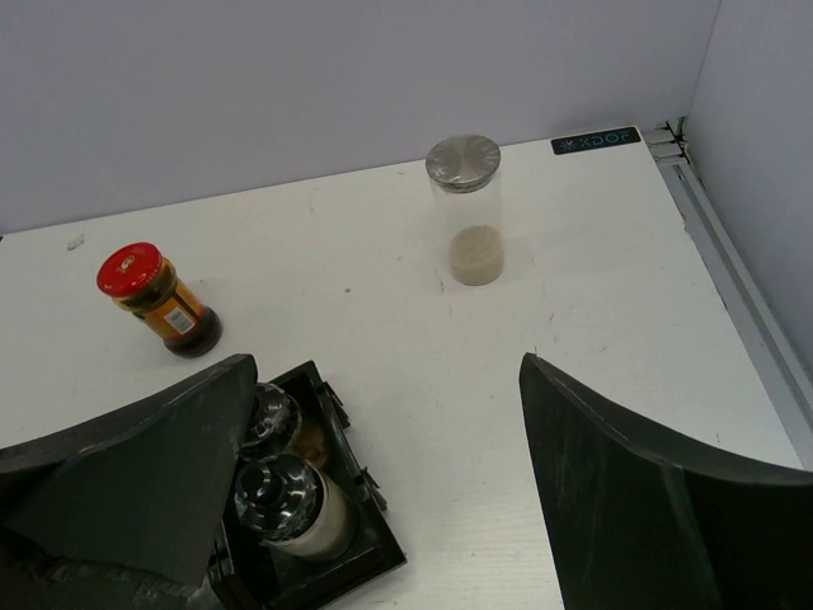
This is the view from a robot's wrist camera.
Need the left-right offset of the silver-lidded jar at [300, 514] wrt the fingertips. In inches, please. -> The sideways correction needed to align the end effector with the silver-lidded jar at [300, 514] is 2.6in left.
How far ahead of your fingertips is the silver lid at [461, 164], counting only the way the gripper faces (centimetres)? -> To be level with the silver lid at [461, 164], the gripper must still advance 30.4cm.
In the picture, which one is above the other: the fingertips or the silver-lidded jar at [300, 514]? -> In the picture, the fingertips are above the silver-lidded jar at [300, 514].
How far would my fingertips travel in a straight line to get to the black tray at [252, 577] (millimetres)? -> The Euclidean distance from the gripper fingertips to the black tray at [252, 577] is 316mm.
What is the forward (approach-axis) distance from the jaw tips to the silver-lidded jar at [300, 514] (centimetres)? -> Ignoring sideways offset, the silver-lidded jar at [300, 514] is ahead of the fingertips along the approach axis by 2.5cm.
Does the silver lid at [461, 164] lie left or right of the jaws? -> Relative to my fingers, the silver lid at [461, 164] is on my right.
